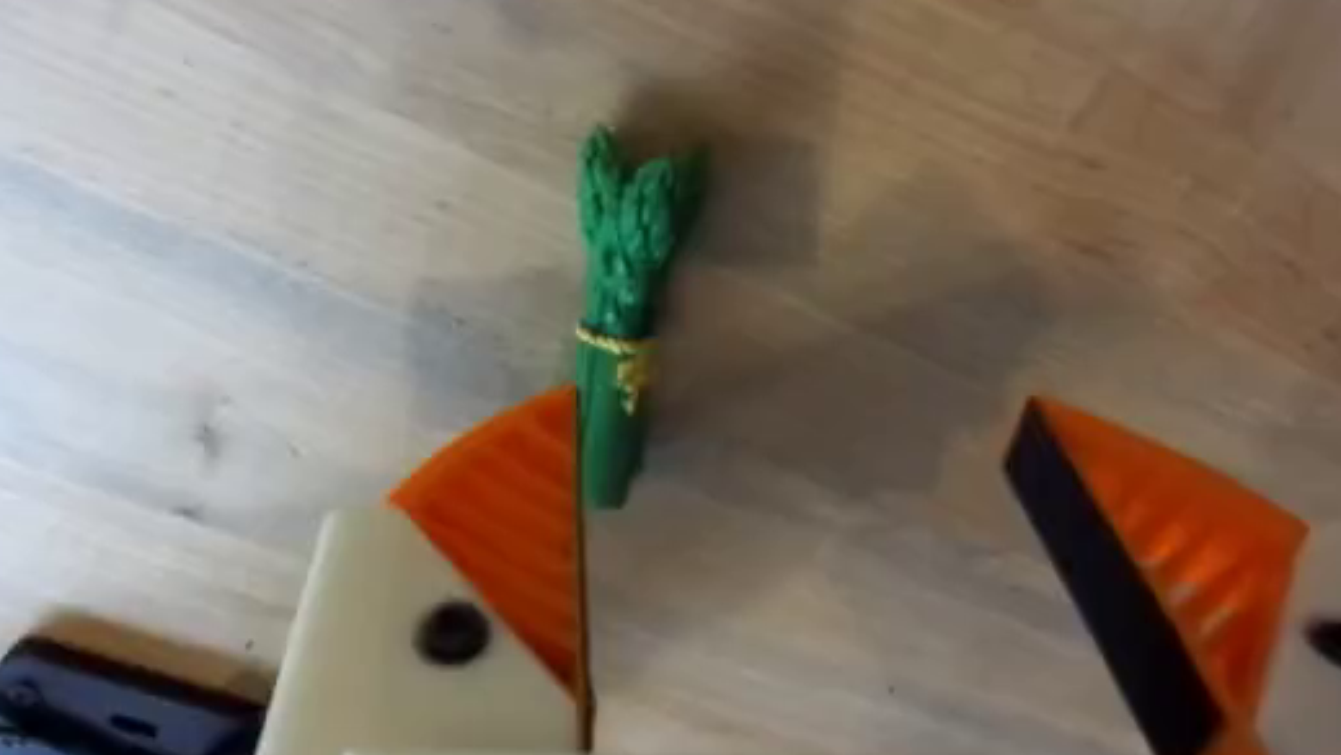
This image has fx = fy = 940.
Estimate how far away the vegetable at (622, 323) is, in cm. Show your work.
True span ~ 9.9 cm
Edge pixels: (599, 509), (643, 160)
Apparent span = sqrt((643 - 599)**2 + (509 - 160)**2) = 352 px
Depth = focal length * true span / apparent span = 940 * 9.9 / 352 = 26.4 cm
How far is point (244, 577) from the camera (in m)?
0.30
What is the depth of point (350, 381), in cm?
27.7
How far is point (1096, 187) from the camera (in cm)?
28.0
